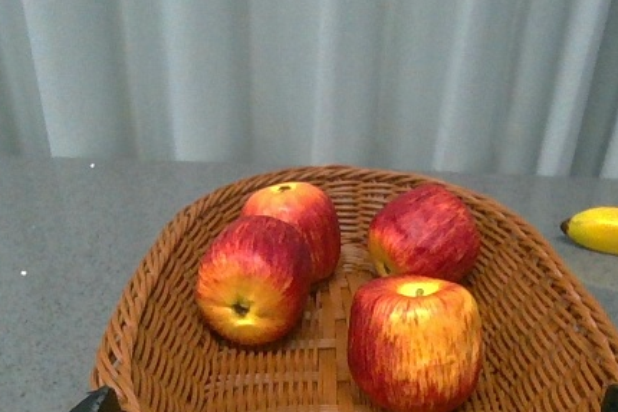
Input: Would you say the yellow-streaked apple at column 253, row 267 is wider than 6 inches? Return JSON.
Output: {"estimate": false}
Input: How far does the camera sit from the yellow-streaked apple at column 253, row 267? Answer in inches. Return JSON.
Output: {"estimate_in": 12.2}
